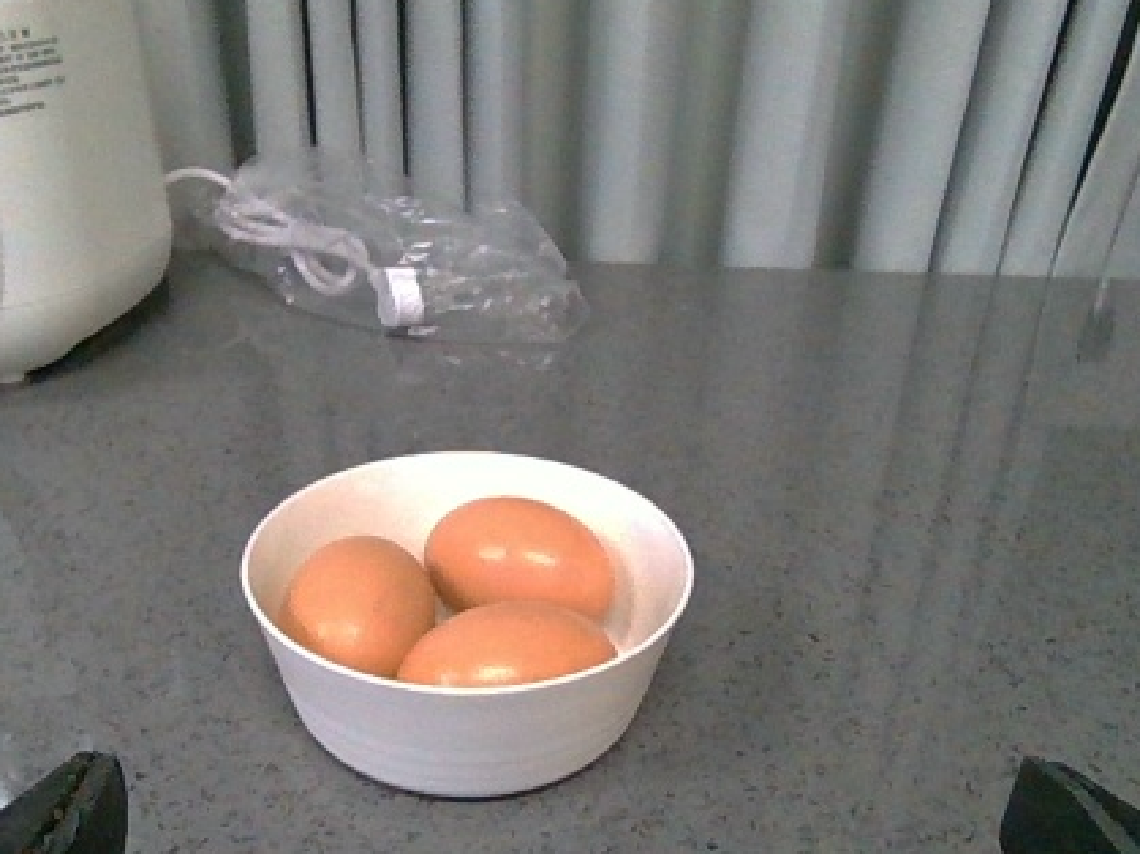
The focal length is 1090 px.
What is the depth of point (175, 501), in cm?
40.7
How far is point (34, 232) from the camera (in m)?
0.455
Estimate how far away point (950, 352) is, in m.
0.550
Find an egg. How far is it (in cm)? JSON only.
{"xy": [501, 643], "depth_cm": 25.6}
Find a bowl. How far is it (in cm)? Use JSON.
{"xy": [417, 738], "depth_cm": 24.9}
